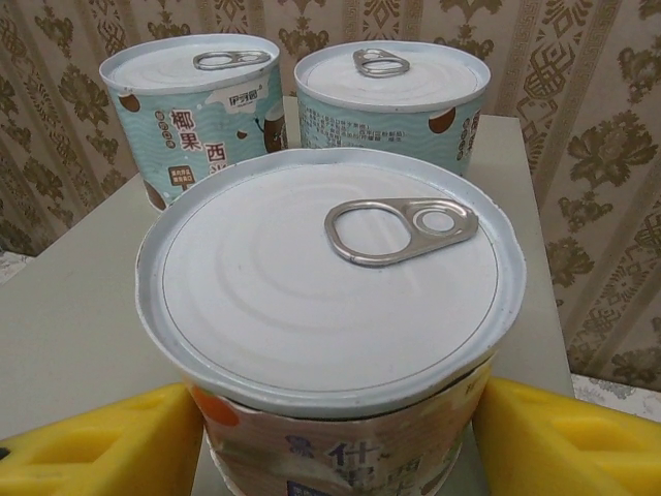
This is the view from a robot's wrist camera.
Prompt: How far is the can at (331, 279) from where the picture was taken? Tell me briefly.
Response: Somewhere near 0.072 m.

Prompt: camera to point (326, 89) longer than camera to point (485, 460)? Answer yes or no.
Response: Yes

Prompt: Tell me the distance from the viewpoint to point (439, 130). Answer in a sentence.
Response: I'd say 0.136 m.

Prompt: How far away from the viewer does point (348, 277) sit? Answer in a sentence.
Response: The camera is 0.072 m from point (348, 277).

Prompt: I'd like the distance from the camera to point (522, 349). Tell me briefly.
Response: Roughly 0.130 m from the viewpoint.

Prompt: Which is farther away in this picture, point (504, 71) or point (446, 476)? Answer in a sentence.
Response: Point (504, 71) is further away.

